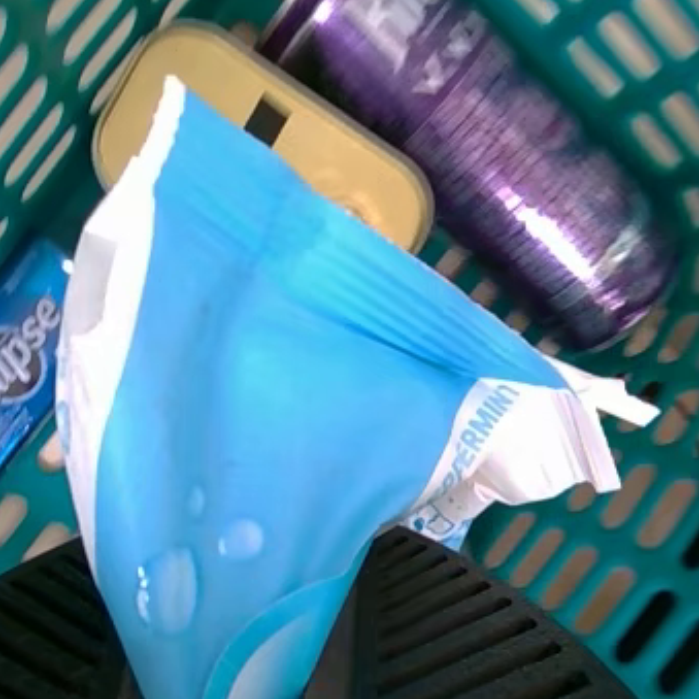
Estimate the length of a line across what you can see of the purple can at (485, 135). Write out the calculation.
Actual size ≈ 4.5 cm
Opposite edges: (434, 189), (537, 83)
Apparent size = √((537 − 434)² + (189 − 83)²) = 148 px
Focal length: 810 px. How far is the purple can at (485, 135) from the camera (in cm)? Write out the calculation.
Distance from the camera = focal length × actual size / apparent size = 810 × 4.5 / 148 = 24.6 cm
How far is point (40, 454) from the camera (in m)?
0.29
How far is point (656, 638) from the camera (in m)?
0.23
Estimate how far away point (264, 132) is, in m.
0.24
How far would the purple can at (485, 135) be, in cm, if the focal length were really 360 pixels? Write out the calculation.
Distance from the camera = focal length × actual size / apparent size = 360 × 4.5 / 148 = 10.9 cm
